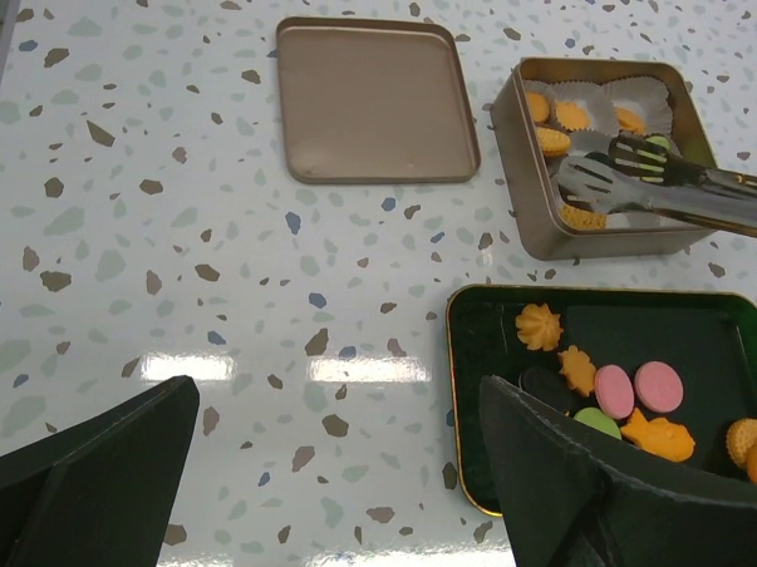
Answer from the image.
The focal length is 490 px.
1. Hit the orange cookie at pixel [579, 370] sideways toward the nearest side edge of the frame. Which way is that, left or right? Return JSON.
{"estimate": "right"}
2. If the orange cookie were removed, would the number of items to the right of the gripper, from the camera's view, go down? Return JSON.
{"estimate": "yes"}
